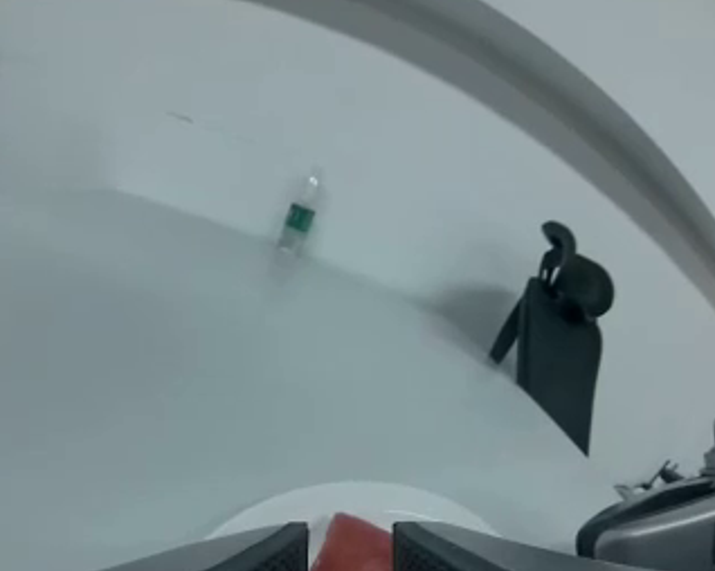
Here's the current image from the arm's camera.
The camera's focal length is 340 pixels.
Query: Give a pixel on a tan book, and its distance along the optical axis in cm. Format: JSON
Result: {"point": null, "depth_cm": null}
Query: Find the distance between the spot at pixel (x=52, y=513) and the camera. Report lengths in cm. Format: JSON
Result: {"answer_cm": 8.0}
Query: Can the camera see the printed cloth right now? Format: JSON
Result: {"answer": false}
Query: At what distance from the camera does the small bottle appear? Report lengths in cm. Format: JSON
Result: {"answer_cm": 81.7}
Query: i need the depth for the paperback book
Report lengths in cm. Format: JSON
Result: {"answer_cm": null}
